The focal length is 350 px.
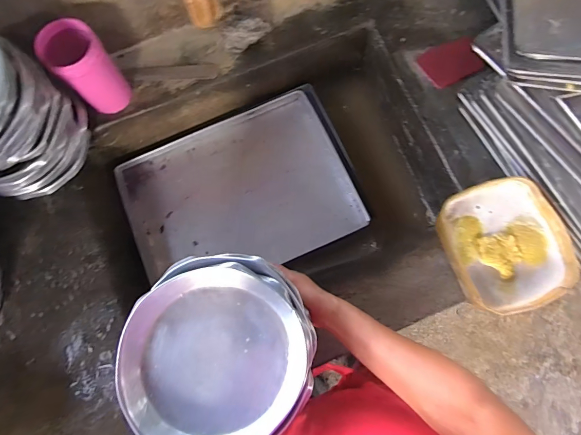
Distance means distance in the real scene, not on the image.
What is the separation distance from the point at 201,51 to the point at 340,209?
1.367 ft

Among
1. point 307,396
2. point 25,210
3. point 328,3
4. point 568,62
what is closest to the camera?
point 307,396

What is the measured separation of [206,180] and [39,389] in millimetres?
469

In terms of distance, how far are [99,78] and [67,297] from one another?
14.59 inches

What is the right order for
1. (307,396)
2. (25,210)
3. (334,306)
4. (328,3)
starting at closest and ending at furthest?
(307,396) < (334,306) < (25,210) < (328,3)

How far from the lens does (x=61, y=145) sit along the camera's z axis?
0.612 metres

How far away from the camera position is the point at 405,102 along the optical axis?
682 millimetres

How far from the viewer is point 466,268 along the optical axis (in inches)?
21.32

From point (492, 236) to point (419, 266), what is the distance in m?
0.126

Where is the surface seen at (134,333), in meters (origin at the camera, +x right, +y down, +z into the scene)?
(-0.173, 0.130, 0.395)

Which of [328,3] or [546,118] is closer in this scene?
[546,118]

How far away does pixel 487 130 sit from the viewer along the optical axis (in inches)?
24.12

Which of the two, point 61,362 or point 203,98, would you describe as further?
point 203,98

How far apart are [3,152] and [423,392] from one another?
61.3 centimetres

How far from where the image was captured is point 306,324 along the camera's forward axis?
0.413 m

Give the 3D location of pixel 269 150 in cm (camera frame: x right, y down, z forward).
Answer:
(-4.4, -14.6, 77.9)

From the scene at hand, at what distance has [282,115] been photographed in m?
0.783

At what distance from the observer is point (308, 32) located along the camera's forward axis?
28.00 inches

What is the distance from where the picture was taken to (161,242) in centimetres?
72.4

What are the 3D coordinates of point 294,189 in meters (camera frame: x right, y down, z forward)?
(0.010, -0.059, 0.752)

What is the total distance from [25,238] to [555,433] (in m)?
1.590

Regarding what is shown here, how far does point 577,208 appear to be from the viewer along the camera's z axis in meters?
0.547

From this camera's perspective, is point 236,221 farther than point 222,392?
Yes
